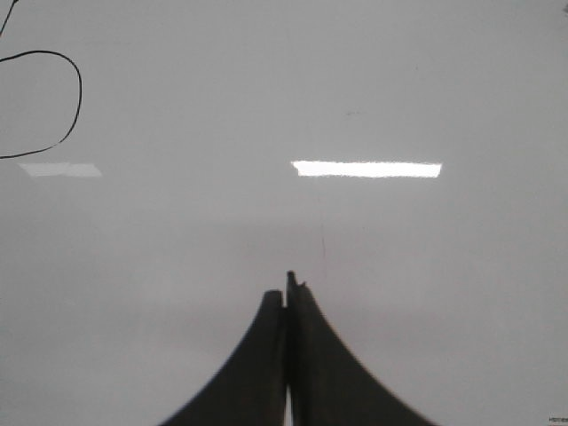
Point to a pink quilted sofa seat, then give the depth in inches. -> No pink quilted sofa seat in this image.
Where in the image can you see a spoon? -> No spoon visible.
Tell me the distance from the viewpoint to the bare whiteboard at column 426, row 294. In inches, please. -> 11.7 inches.
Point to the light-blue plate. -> Can't see any light-blue plate.
